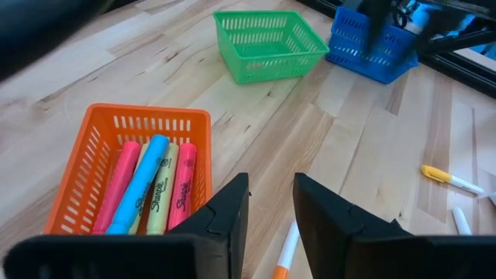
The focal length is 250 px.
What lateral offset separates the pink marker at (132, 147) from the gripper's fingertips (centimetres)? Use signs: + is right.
-13.1
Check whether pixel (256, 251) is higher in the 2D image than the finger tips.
No
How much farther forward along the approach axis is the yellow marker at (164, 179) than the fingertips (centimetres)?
12.0
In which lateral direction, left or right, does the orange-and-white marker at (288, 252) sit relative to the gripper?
right
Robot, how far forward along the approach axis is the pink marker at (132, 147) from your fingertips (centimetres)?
14.2
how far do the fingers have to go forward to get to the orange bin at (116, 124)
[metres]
0.143
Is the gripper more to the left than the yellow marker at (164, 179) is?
No
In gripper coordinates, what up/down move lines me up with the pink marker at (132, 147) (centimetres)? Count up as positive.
-3.7
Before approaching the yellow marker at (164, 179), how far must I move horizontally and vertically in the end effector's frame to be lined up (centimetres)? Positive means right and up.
(-9.3, -6.2)
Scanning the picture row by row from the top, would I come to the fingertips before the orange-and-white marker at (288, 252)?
Yes
